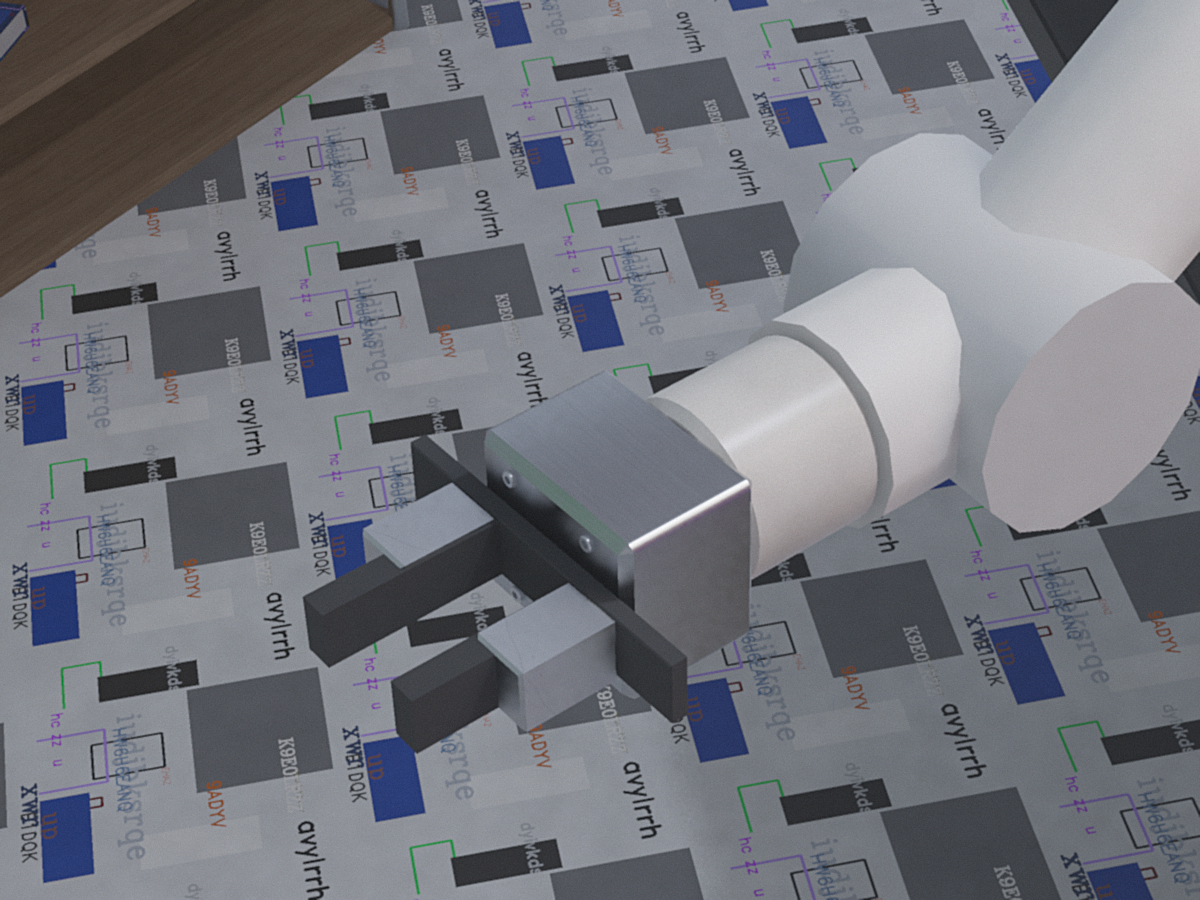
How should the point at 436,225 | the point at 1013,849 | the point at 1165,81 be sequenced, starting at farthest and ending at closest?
the point at 436,225, the point at 1013,849, the point at 1165,81

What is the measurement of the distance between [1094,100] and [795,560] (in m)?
1.363

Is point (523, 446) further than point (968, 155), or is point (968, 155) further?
point (968, 155)

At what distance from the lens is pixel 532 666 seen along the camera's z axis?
2.310 ft

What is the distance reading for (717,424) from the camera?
2.456ft

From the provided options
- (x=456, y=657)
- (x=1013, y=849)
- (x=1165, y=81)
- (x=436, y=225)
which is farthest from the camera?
(x=436, y=225)

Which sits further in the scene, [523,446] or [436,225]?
[436,225]

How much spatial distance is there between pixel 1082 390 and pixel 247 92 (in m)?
1.939

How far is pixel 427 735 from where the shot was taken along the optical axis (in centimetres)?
70.8

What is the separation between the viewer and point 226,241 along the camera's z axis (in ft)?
8.159

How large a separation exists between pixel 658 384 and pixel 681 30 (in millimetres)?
530

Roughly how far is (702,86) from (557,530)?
1.925 metres

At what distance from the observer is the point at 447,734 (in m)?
0.713

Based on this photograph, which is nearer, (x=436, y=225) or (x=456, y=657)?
(x=456, y=657)

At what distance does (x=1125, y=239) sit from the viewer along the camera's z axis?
78.6 centimetres

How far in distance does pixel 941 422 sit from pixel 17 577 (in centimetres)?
151.4

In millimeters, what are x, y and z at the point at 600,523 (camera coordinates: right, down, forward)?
(0, 19, 719)

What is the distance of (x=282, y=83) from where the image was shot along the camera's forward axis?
2644 millimetres

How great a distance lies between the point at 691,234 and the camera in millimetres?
2452

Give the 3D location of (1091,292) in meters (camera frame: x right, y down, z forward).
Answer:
(0.137, -0.044, 0.768)

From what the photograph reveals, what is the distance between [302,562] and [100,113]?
2.161ft

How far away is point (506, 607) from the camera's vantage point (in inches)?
83.45

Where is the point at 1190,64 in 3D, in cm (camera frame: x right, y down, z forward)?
(16.7, -10.9, 77.7)
